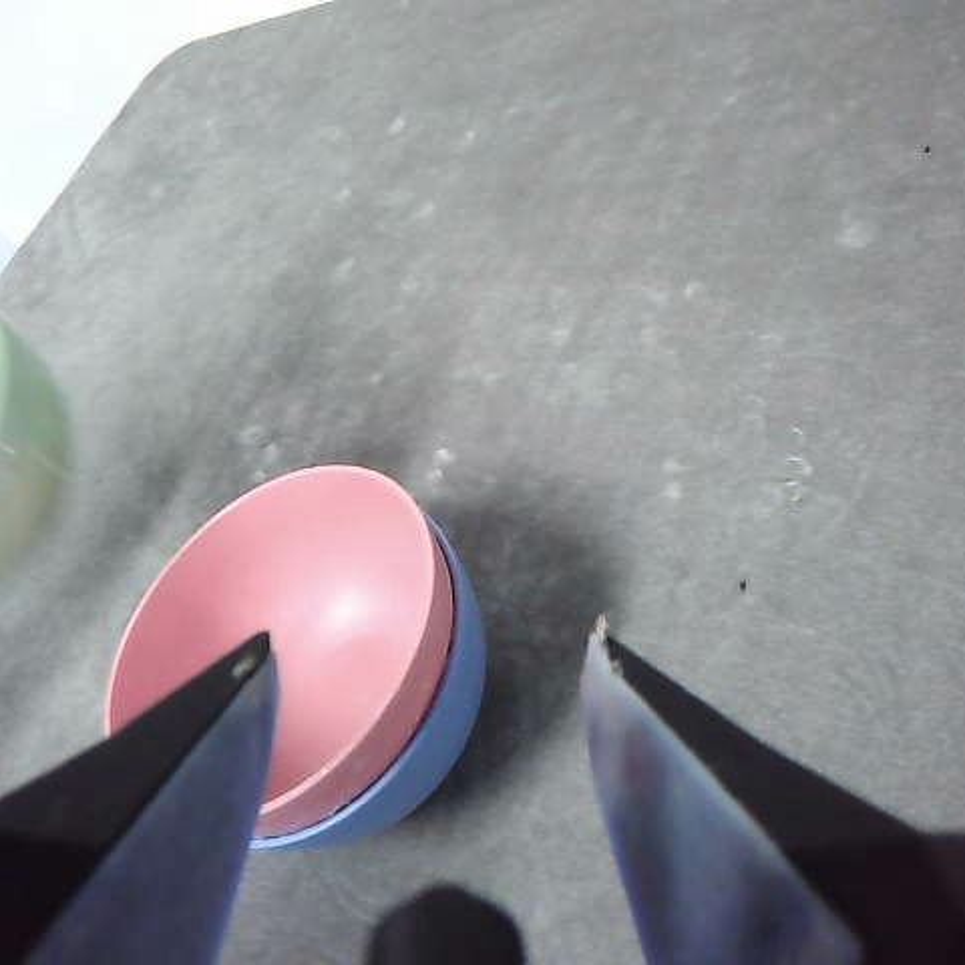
I need to point straight at the blue bowl seen at x=427, y=758. How much left/right, how much up/down?
A: 0.1 cm left / 13.6 cm up B: 0.1 cm left / 13.6 cm down
Answer:
B
How far in front of the tool tip does the blue bowl seen at x=427, y=758 sit along the approach axis, ignoring sideways offset?
A: 7.1 cm B: 14.8 cm C: 31.0 cm
Answer:
B
